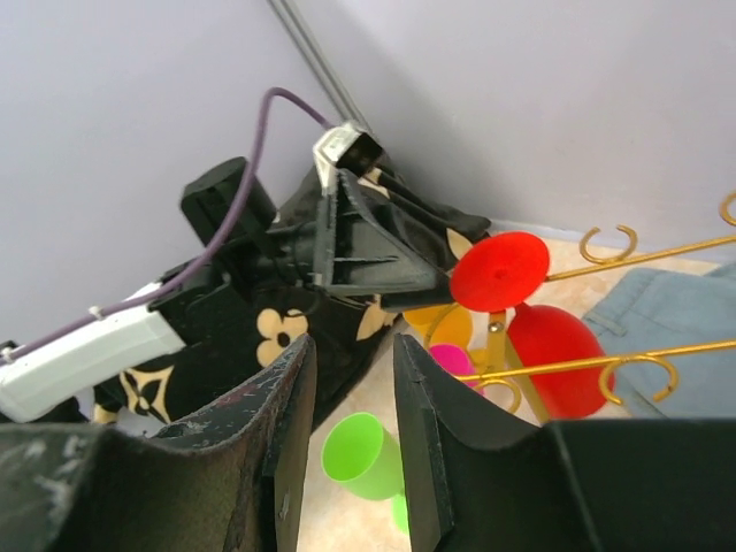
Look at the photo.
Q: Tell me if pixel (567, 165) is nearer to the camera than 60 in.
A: yes
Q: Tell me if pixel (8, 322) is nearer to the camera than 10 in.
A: no
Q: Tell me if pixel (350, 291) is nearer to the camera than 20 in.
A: yes
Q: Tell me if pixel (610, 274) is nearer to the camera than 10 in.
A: no
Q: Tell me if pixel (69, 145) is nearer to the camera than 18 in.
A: no
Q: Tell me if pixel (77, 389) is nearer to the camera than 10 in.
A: no
